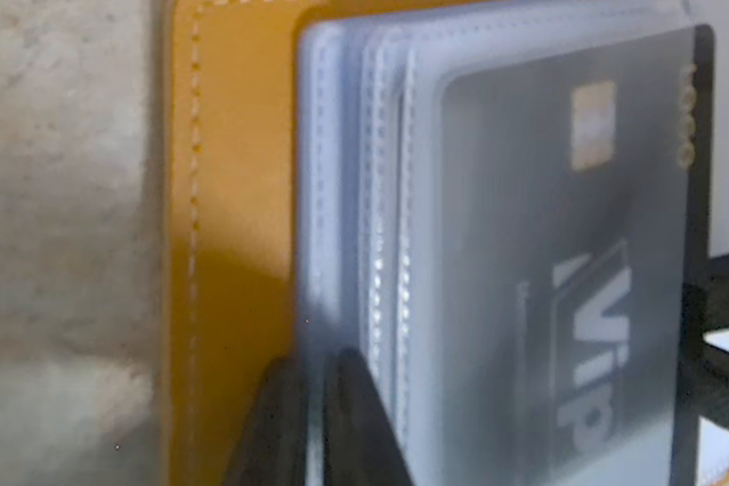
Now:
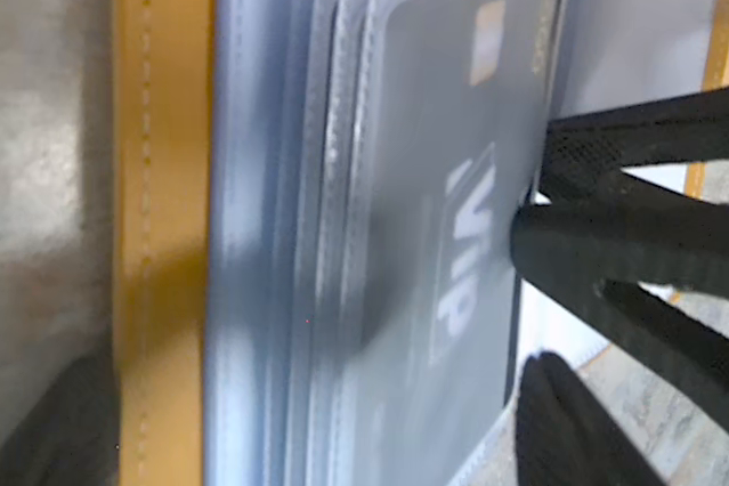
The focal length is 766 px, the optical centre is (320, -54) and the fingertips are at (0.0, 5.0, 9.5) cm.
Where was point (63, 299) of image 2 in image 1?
[145, 391]
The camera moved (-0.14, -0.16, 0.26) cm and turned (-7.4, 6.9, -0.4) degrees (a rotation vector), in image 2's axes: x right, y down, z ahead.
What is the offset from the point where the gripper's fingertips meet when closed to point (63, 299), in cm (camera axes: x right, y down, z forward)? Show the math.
Same point in image 1: (145, 391)
Lens distortion: small, but non-square pixels can throw off triangulation
Depth ≈ 8.6 cm
Right of the camera ≈ -2.9 cm
Down from the camera ≈ 3.7 cm
Offset = (right, down, depth) - fingertips = (-2.9, 3.7, 8.6) - (0.0, 5.0, 9.5) = (-2.9, -1.3, -0.9) cm
Between the fingers? maybe
